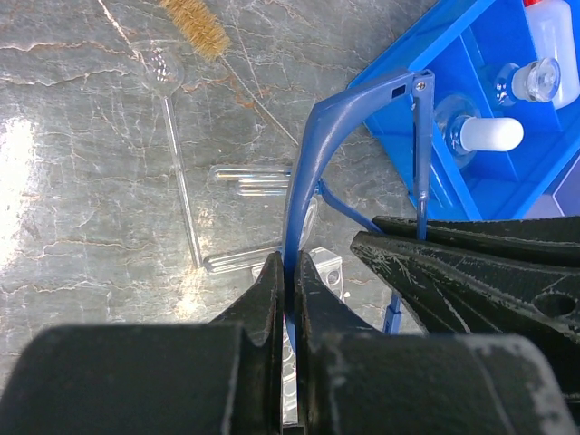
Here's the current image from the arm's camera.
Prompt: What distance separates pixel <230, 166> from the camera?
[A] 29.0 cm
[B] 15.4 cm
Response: [A] 29.0 cm

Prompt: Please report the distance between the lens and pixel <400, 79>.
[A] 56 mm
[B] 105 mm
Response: [B] 105 mm

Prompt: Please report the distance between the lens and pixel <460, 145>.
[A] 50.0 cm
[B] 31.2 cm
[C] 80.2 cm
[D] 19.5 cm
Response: [B] 31.2 cm

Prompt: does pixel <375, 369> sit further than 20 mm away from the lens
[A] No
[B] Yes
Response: [B] Yes

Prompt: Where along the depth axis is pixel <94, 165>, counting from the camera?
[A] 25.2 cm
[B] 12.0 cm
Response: [A] 25.2 cm

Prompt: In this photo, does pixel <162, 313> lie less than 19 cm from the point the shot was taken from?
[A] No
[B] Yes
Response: [A] No

